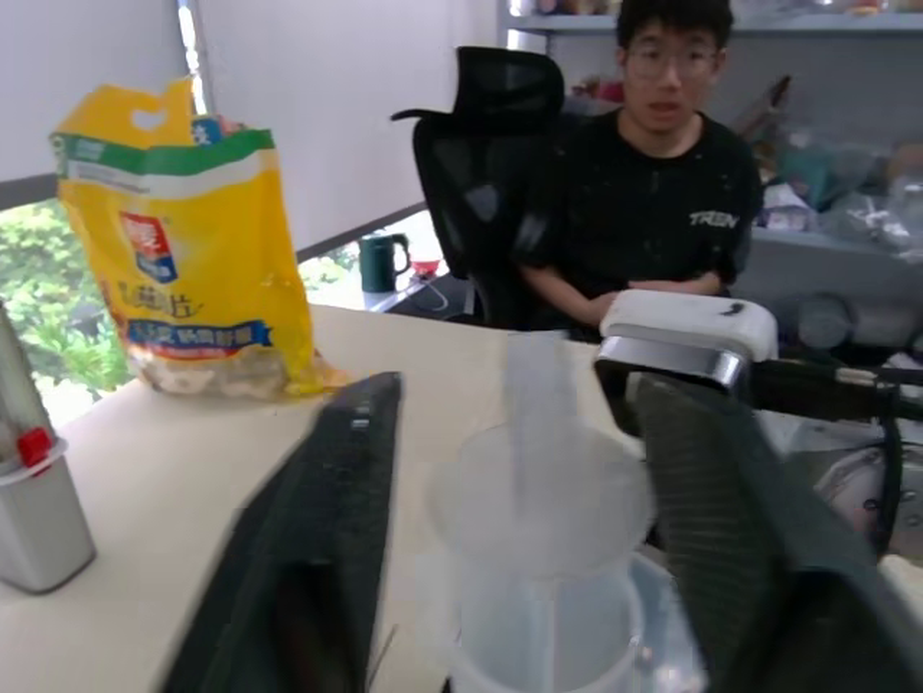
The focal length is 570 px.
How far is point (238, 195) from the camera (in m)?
0.47
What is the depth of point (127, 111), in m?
0.46
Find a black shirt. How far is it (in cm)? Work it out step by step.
Position in the image: (665, 212)
Opposite edges: (529, 204), (761, 208)
Apparent span = sqrt((761 - 529)^2 + (208 - 204)^2) = 232 px
Real span ≈ 39.7 cm
Depth = focal length * real span / apparent span = 570 * 39.7 / 232 = 97.5 cm
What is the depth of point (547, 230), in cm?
100.5
